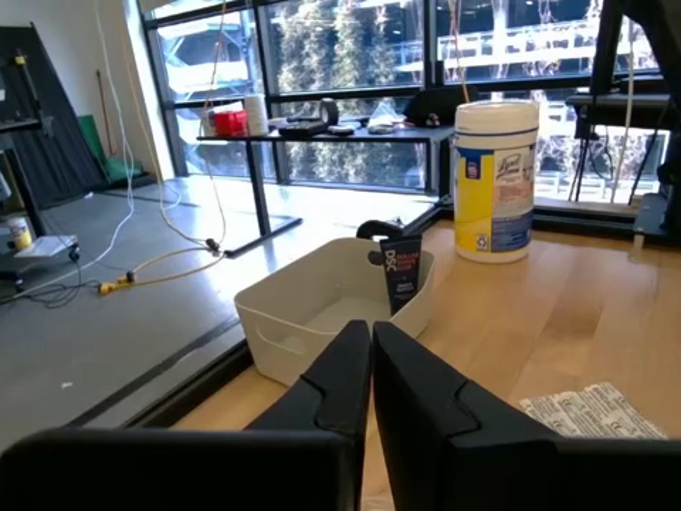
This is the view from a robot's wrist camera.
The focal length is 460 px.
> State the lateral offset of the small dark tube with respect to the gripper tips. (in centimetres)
right: 6.9cm
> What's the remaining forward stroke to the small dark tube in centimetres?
roughly 36.7cm
